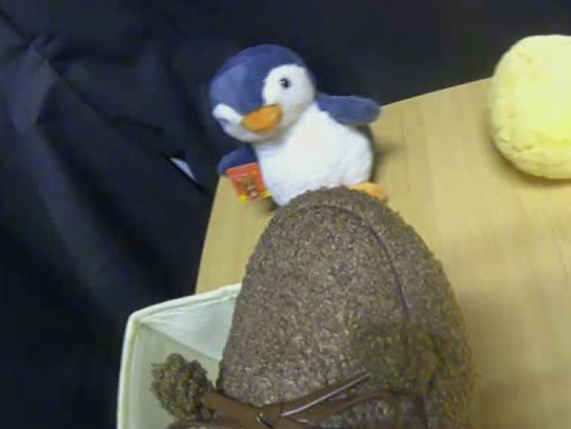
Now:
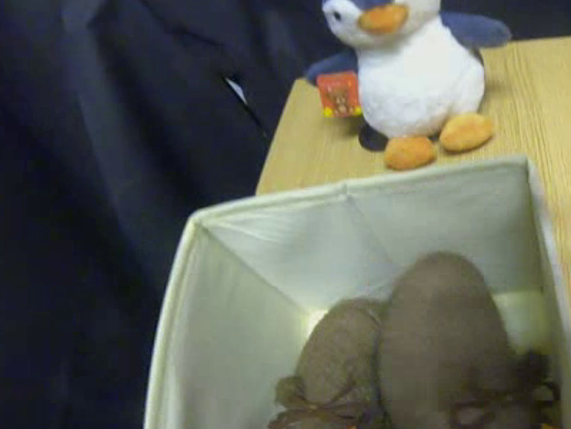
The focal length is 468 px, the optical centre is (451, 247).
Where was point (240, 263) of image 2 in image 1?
[177, 344]
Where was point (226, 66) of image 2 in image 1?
[166, 147]
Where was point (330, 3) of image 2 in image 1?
[217, 110]
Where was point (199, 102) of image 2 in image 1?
[148, 182]
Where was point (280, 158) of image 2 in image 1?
[215, 236]
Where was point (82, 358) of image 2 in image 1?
[82, 420]
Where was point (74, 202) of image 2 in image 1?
[54, 283]
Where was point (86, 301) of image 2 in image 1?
[78, 370]
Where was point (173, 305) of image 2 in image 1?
[126, 382]
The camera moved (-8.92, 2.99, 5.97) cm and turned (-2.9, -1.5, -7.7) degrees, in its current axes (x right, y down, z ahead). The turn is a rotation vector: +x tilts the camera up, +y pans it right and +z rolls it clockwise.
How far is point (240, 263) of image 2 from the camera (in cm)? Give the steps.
Same point in image 1: (177, 344)
Lens distortion: too large to triangulate
Estimated depth ≈ 26.5 cm
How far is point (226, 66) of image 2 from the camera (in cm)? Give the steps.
Same point in image 1: (166, 147)
Lens distortion: too large to triangulate
Estimated depth ≈ 68.6 cm
